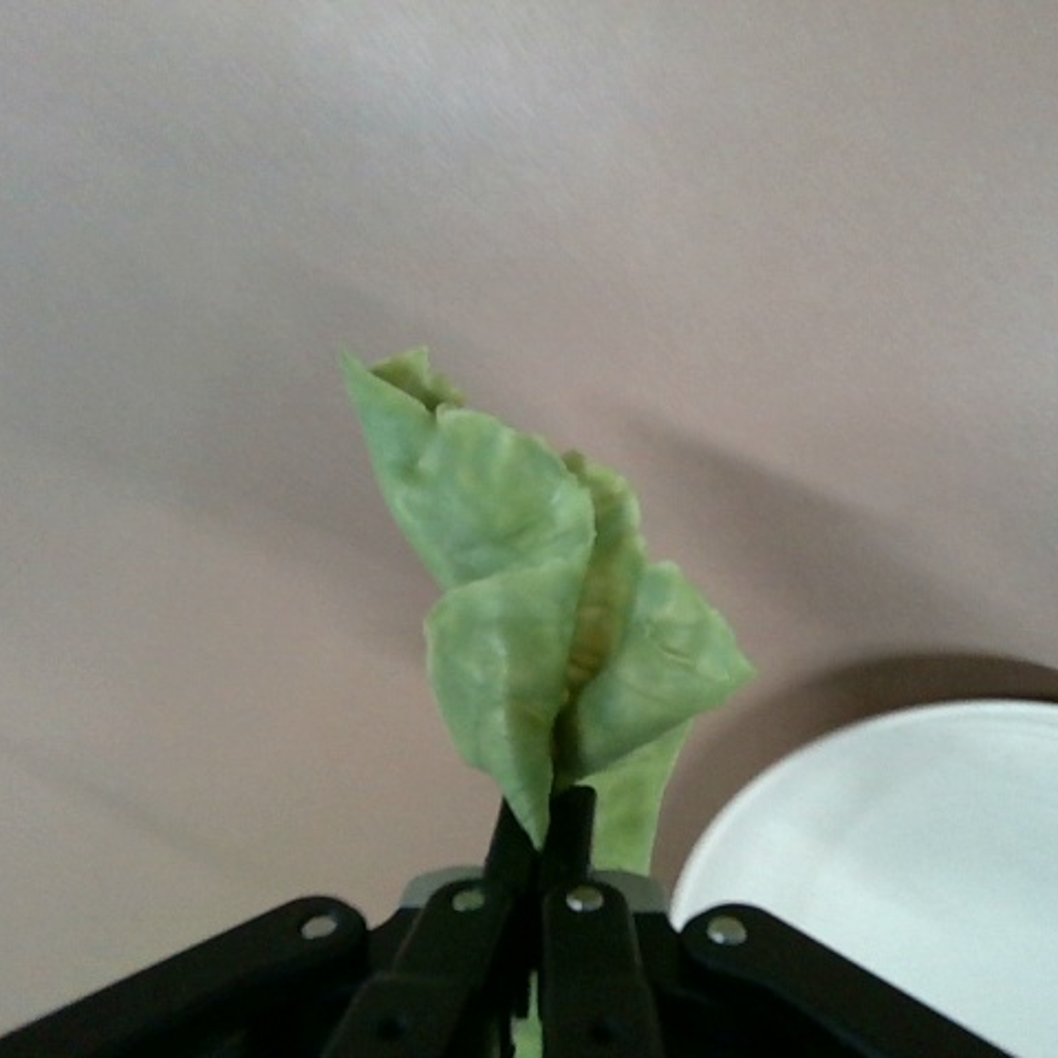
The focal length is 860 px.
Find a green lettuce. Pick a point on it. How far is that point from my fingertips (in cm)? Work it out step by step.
Where the fingertips would meet: pixel (548, 861), depth: about 16.4 cm
Green lettuce: pixel (578, 651), depth: about 15.0 cm
Ahead = object depth - fingertip depth = 15.0 - 16.4 = -1.4 cm
Right of the fingertips: about 0.6 cm
Down from the fingertips: about -4.2 cm
Total distance = sqrt(ahead^2 + right^2 + down^2) = sqrt((-1.4)^2 + 0.6^2 + (-4.2)^2) = 4.5 cm
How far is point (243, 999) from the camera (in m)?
0.096
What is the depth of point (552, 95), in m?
0.236
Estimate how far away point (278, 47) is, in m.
0.249
